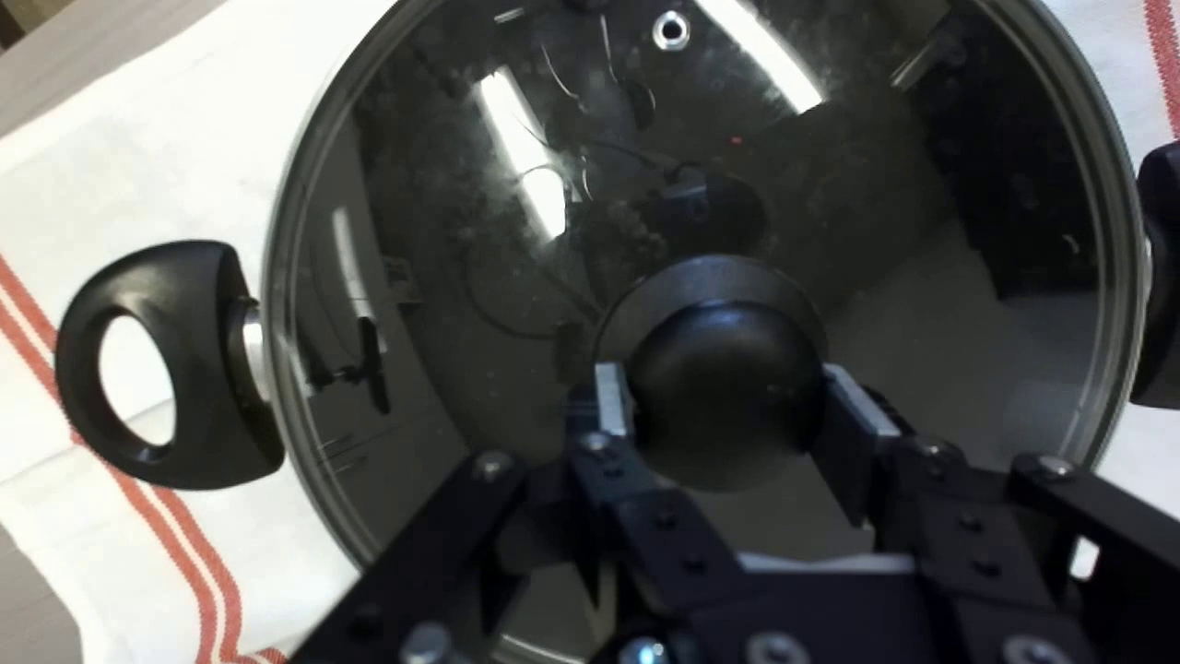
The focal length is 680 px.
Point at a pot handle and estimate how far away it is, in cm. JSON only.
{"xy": [194, 443], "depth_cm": 21.2}
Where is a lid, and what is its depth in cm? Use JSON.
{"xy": [876, 231], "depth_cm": 19.6}
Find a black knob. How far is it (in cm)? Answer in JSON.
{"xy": [728, 354], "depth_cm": 15.2}
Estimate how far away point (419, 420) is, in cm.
21.0
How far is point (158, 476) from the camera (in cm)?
21.3
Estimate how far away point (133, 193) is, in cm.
29.8
